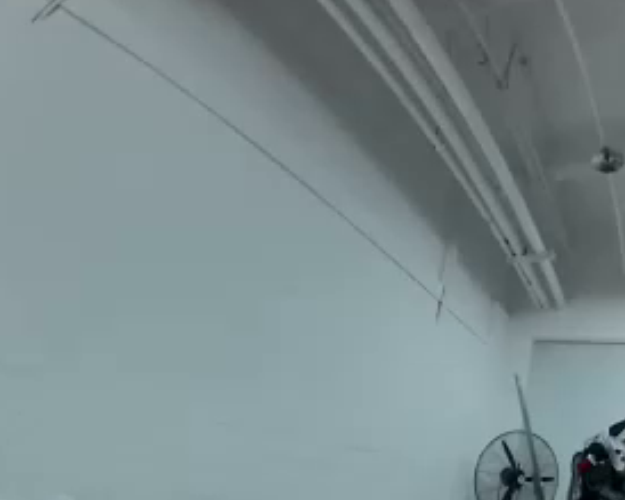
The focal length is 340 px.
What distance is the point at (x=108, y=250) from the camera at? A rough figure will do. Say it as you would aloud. One hundred nine centimetres
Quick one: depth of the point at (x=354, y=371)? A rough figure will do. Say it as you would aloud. One hundred sixty-two centimetres
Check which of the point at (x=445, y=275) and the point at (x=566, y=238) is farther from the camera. The point at (x=566, y=238)
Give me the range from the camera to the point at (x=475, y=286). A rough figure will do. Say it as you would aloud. Two hundred sixty-five centimetres
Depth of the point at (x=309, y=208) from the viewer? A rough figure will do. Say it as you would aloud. One hundred sixty-five centimetres
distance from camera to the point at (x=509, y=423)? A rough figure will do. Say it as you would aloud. Two hundred forty-six centimetres
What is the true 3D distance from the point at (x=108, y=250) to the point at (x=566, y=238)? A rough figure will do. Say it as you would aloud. Three hundred seventy-four centimetres
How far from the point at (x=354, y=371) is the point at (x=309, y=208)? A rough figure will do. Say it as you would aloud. Eighty centimetres
